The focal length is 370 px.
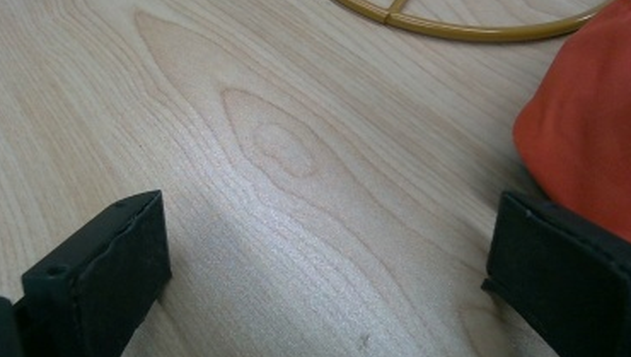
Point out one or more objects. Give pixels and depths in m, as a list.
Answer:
- cap (601, 134): 0.088 m

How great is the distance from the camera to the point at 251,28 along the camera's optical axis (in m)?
0.144

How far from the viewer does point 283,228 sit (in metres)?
0.104

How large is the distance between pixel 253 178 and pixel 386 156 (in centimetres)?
4.2

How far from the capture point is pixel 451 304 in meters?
0.096

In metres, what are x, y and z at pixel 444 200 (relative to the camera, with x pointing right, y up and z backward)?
(0.038, -0.007, -0.111)

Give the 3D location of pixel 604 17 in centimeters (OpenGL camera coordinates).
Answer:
(6.8, 3.8, -9.2)

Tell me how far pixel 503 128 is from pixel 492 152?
0.036ft

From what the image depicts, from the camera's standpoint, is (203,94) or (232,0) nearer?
(203,94)

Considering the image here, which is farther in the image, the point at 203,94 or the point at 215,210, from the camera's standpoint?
the point at 203,94

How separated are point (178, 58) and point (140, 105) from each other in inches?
0.93

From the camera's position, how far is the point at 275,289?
9.6 cm

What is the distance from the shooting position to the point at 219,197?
0.108m

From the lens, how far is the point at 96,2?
0.486ft

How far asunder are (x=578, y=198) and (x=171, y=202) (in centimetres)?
10.7

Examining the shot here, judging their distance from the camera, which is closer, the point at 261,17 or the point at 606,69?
the point at 606,69

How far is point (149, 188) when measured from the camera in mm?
109

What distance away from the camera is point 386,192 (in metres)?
0.111
